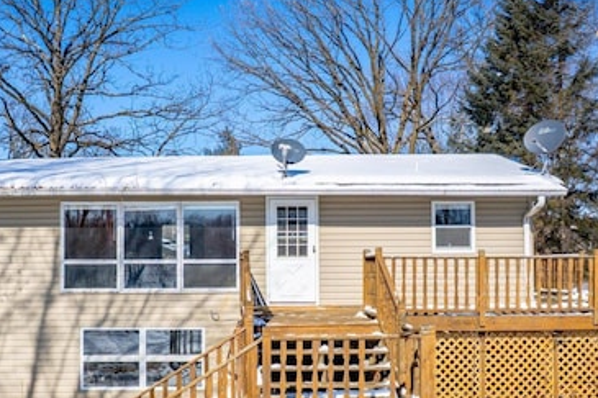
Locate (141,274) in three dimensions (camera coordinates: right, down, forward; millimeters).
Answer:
(-2734, 1306, 9286)

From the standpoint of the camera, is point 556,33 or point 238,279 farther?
point 556,33

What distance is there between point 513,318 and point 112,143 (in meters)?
15.1

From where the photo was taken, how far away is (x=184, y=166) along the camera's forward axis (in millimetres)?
10397

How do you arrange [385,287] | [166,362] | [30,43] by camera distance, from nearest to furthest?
1. [385,287]
2. [166,362]
3. [30,43]

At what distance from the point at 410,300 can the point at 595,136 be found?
15565mm

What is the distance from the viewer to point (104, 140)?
19.5 meters

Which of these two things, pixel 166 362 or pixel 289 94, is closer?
pixel 166 362

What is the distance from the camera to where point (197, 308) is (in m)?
9.29

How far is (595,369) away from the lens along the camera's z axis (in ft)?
29.6

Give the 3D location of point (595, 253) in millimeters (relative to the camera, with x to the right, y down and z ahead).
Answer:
(4379, 845, 8831)

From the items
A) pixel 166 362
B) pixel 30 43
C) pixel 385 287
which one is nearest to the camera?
pixel 385 287

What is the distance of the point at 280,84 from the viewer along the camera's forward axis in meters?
22.0

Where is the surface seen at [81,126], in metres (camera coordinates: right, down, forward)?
(-7.91, -2.60, 19.58)

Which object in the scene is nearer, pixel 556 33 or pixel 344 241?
pixel 344 241

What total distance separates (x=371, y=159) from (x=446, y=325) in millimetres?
4499

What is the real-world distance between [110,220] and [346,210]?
4.10 metres

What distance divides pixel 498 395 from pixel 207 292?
4.91m

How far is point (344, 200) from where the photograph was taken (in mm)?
9797

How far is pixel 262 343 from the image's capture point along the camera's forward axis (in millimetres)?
5146

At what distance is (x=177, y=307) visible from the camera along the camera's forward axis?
925 centimetres

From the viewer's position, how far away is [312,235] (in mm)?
9691

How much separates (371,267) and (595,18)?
28.2ft
